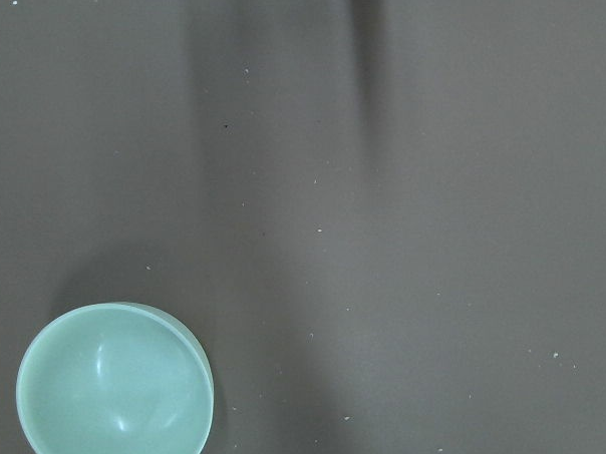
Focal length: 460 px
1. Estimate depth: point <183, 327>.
Approx. 0.332 m.
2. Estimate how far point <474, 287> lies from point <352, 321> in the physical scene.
Approx. 0.095 m.
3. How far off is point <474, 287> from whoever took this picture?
Approx. 0.349 m.
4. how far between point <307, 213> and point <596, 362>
Approx. 0.247 m.
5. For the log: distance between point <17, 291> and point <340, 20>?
Approx. 0.323 m.
